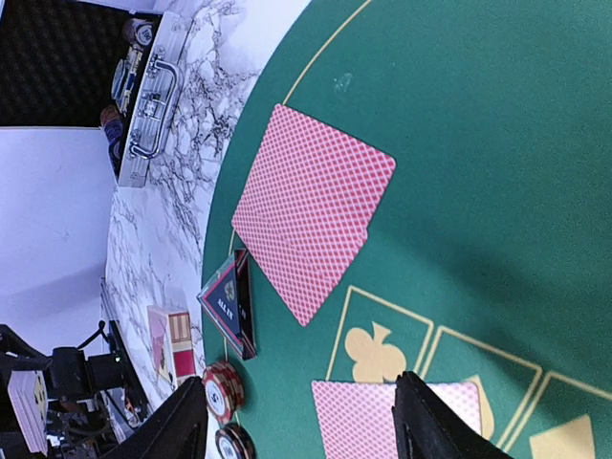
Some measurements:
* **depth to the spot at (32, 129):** 41.0 cm
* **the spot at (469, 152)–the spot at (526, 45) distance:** 4.7 cm
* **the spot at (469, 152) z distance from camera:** 10.5 cm
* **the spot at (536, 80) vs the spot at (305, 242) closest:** the spot at (536, 80)
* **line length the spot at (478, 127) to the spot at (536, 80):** 2.8 cm
